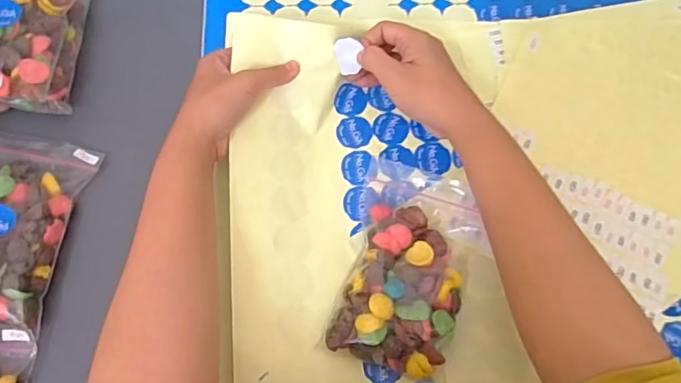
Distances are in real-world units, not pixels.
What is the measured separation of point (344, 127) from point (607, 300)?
22.1 cm

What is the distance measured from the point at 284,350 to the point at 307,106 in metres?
0.188

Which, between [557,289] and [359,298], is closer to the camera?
[557,289]

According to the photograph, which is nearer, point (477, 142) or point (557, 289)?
point (557, 289)

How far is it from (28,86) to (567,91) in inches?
16.84

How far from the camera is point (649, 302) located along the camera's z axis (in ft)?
1.315

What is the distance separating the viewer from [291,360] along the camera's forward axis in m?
0.362

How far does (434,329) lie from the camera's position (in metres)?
0.359

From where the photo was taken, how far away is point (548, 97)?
1.452ft

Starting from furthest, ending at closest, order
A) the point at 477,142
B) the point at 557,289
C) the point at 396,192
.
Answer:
the point at 396,192, the point at 477,142, the point at 557,289

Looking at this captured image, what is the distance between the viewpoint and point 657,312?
1.307 feet

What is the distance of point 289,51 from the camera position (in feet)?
1.346

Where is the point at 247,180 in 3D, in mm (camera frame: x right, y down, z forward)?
(-71, -8, 390)

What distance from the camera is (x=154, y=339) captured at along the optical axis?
0.284 m

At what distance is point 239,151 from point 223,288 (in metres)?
0.104

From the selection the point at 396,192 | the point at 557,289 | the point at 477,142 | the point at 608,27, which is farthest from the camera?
the point at 608,27

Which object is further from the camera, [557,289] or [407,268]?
[407,268]

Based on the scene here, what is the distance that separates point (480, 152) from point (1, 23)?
37.1cm

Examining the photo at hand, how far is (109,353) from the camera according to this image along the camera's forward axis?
279 mm

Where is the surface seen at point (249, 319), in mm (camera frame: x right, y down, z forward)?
(-64, 89, 360)

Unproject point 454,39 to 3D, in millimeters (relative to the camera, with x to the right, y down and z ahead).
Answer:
(97, -131, 456)

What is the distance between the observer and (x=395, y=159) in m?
0.424

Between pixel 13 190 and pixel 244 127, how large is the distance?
184 mm
